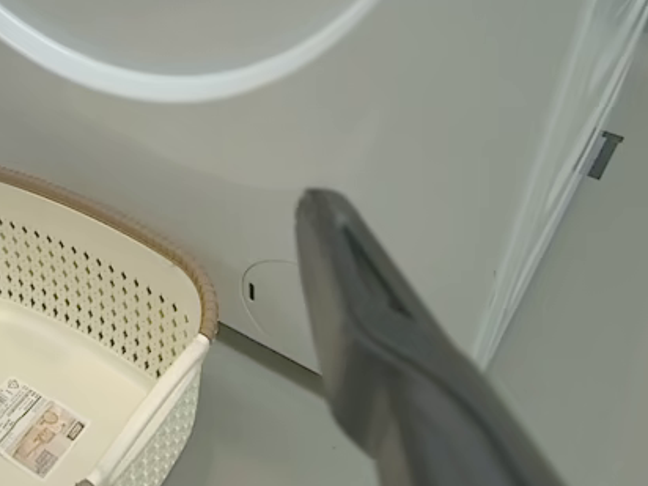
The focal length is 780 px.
please estimate depth for point x=216, y=44
A rough figure will do.
47 cm
please estimate depth for point x=18, y=161
A rough figure will do.
64 cm
please estimate depth for point x=645, y=213
A rough figure will do.
81 cm
please estimate depth for point x=21, y=153
A rough figure will do.
63 cm
